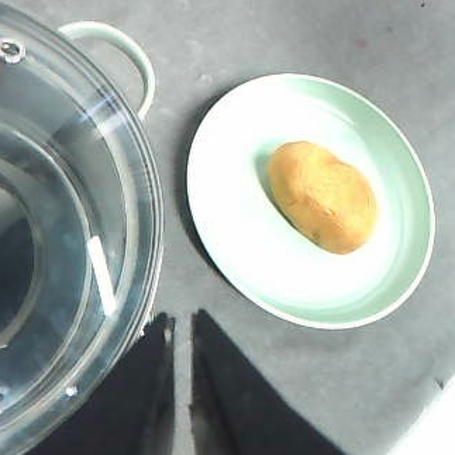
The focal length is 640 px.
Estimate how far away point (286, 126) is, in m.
0.54
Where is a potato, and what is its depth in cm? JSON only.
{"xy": [321, 193], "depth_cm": 46.9}
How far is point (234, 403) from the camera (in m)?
0.09
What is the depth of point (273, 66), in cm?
55.7
